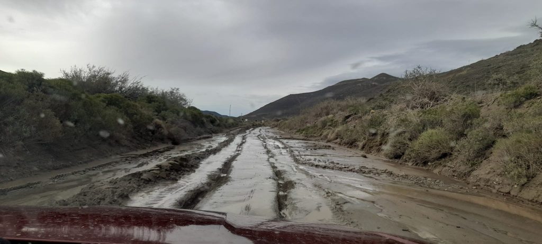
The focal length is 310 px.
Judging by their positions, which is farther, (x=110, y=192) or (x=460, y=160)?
(x=460, y=160)

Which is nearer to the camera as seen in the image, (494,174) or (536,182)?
(536,182)

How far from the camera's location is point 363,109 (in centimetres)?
2559

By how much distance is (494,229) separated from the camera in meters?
4.82

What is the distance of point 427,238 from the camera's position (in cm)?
437

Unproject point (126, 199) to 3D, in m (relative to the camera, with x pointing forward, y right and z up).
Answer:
(6.29, -2.95, -1.58)

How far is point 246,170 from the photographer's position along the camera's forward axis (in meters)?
10.4

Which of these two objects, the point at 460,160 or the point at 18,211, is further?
the point at 460,160

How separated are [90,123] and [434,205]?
13481mm

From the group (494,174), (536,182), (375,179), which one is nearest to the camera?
(536,182)

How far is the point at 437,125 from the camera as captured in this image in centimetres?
1228

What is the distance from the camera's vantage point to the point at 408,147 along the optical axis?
12352mm

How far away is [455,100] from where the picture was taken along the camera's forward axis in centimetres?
1492

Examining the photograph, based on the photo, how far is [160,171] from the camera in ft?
30.0

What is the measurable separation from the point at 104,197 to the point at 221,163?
610 centimetres

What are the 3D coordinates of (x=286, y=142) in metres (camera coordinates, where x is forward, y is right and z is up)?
(24.72, 1.26, -1.62)

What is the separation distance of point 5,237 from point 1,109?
9460mm

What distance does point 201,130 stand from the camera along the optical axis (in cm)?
3469

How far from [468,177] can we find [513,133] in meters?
1.57

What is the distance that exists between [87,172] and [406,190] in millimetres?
9318

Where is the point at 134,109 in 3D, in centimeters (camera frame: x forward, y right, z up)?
(1958, -868, 81)

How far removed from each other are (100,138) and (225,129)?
37878mm

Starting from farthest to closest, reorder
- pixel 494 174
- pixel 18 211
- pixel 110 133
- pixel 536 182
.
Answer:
pixel 110 133
pixel 494 174
pixel 536 182
pixel 18 211
